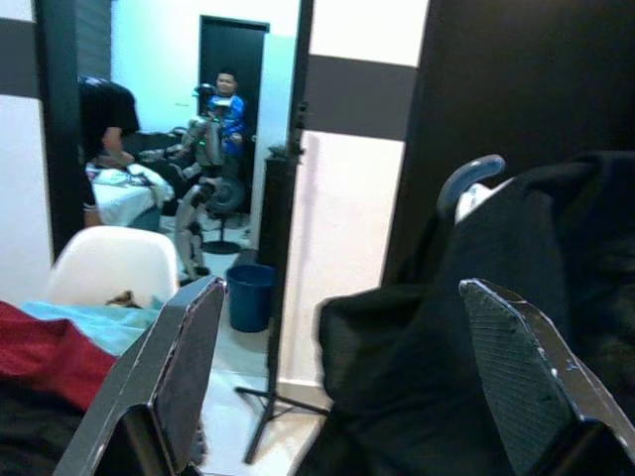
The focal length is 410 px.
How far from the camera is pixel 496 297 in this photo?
9.4cm

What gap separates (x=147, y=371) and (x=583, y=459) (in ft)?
0.25

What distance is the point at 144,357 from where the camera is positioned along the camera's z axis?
7.6cm

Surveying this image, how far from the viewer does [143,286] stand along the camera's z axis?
885 millimetres

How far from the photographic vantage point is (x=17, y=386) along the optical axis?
295mm

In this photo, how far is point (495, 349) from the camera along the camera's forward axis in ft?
0.31

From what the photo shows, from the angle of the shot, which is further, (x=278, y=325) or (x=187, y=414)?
(x=278, y=325)

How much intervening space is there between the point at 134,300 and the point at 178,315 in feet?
2.93

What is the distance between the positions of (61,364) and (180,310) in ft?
0.97

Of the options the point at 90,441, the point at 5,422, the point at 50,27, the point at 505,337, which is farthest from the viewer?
the point at 50,27

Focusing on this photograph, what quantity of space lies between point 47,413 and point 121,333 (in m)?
0.51

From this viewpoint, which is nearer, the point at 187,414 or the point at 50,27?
the point at 187,414

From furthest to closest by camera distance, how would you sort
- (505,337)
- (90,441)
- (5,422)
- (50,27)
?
1. (50,27)
2. (5,422)
3. (505,337)
4. (90,441)

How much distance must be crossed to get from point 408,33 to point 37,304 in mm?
1120

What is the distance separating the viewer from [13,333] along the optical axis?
311 millimetres

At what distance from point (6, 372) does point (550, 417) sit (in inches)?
13.80

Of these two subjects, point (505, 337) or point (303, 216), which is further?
point (303, 216)

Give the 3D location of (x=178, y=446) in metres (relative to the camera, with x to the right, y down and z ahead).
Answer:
(-0.027, 0.040, 0.076)

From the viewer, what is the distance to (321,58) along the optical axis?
3.753 feet

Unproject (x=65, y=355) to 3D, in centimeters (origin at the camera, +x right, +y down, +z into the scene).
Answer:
(-20.0, 9.3, 31.3)

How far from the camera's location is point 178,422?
0.251ft

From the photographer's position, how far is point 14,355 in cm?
30.2

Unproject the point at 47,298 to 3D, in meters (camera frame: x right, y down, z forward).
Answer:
(-0.589, 0.135, 0.861)
